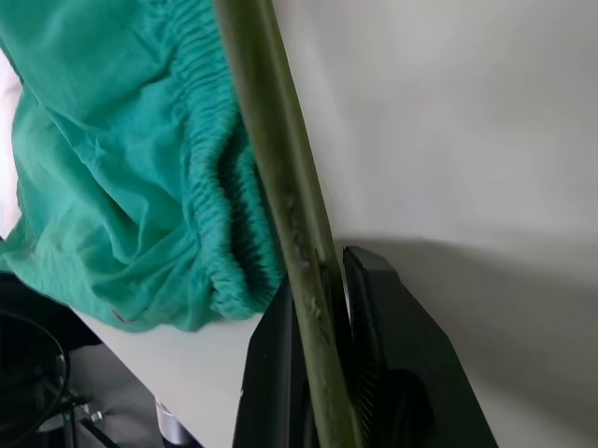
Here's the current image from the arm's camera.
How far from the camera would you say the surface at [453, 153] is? About 8.4 centimeters from the camera.
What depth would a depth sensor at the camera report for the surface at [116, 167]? About 12.0 centimeters.
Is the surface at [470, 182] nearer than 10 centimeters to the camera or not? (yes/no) yes
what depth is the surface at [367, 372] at It's 6.7 centimeters away.
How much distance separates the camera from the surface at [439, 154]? Maybe 8.6 centimeters.
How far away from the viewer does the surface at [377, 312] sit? Approximately 6.8 centimeters.
